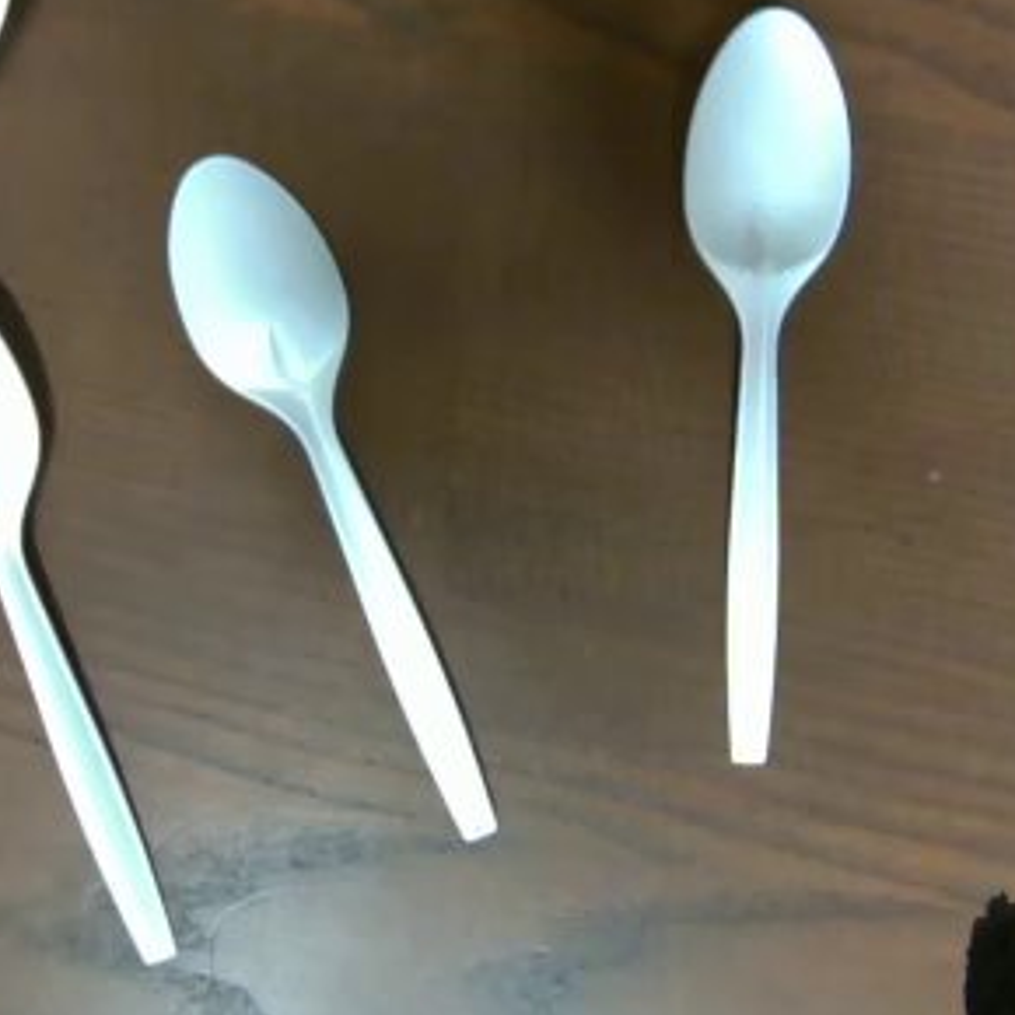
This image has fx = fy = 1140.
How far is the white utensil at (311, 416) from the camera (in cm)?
26.5
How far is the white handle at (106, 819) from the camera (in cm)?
26.2
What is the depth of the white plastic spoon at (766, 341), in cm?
25.7
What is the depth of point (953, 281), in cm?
26.6
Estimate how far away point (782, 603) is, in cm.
26.4
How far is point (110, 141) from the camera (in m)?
0.265
